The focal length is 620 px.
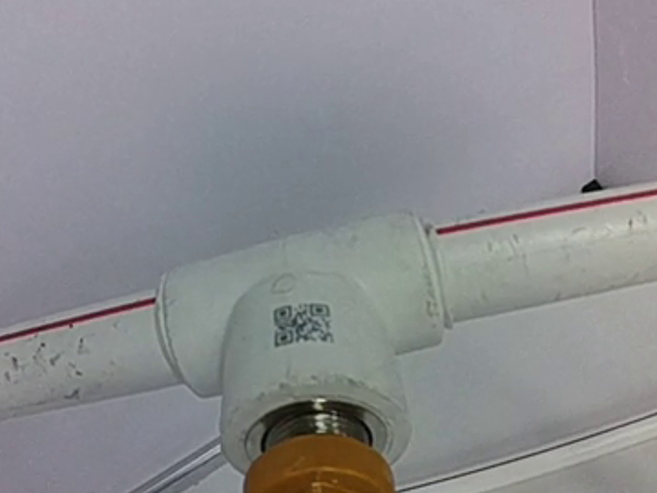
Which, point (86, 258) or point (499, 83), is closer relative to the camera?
point (86, 258)

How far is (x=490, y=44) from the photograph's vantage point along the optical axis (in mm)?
630

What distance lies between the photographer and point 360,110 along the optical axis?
1.903ft

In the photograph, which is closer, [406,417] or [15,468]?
[406,417]

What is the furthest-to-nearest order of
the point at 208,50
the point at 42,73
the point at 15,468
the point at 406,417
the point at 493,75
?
the point at 493,75
the point at 15,468
the point at 208,50
the point at 42,73
the point at 406,417

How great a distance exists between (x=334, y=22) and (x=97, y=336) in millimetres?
447

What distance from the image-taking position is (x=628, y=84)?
702mm

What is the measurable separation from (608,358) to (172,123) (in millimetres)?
464

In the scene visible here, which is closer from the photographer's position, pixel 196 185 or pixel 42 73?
pixel 42 73

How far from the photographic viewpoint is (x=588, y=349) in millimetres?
587

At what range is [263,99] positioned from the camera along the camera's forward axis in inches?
20.54

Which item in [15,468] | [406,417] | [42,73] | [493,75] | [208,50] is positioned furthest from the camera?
[493,75]

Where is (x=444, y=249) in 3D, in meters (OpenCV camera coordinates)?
(0.025, 0.001, 0.135)

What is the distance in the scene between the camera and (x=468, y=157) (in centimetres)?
68.1

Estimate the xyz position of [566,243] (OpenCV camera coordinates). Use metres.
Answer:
(0.053, -0.001, 0.132)

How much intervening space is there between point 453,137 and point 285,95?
0.21m

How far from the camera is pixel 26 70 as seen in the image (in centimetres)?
40.3

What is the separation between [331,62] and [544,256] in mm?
444

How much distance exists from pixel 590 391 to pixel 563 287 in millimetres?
473

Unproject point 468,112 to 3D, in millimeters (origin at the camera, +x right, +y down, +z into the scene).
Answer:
(150, -147, 653)

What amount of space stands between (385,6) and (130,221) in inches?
11.75

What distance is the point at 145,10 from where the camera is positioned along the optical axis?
0.43 metres

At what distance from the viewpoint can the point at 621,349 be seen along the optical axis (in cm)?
57.7
